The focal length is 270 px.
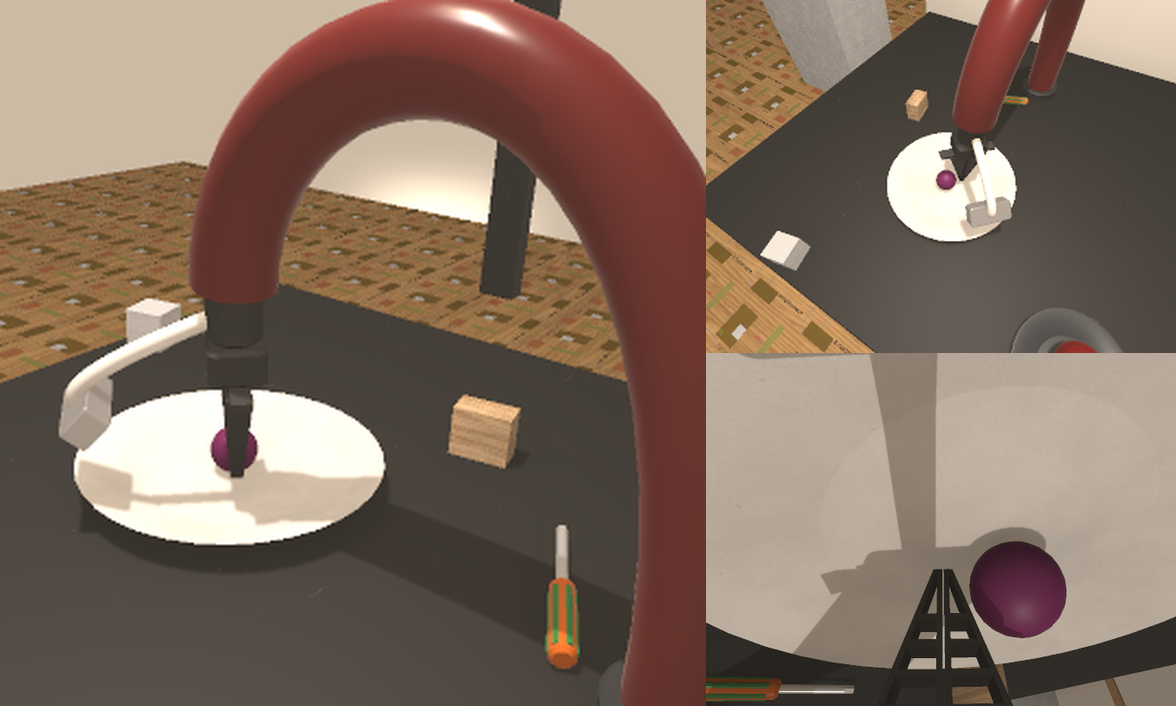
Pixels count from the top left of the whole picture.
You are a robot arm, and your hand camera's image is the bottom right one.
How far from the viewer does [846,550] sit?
0.12m

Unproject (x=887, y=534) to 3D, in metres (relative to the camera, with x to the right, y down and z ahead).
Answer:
(-0.023, 0.002, 0.113)

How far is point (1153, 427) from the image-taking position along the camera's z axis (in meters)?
0.08

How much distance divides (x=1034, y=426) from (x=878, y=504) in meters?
0.06

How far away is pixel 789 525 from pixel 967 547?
2.90 inches

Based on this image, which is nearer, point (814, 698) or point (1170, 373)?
point (1170, 373)

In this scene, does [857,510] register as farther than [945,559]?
No

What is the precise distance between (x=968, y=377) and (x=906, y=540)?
0.07m

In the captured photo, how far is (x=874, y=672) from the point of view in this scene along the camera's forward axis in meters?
0.29

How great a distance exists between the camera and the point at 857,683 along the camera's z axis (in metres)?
0.32

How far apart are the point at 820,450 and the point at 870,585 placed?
0.09 m

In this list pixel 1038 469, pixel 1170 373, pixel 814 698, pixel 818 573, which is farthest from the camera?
pixel 814 698

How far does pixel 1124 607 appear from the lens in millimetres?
161

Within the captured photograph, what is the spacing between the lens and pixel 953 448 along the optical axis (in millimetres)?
84

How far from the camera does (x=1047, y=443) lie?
3.32 inches

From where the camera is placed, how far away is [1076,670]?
35.5 centimetres

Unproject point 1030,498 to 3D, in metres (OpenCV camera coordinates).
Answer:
(0.035, -0.012, 0.102)

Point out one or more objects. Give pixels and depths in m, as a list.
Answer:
- ball (1018,589): 0.095 m
- screwdriver (750,689): 0.259 m
- plate (940,473): 0.090 m
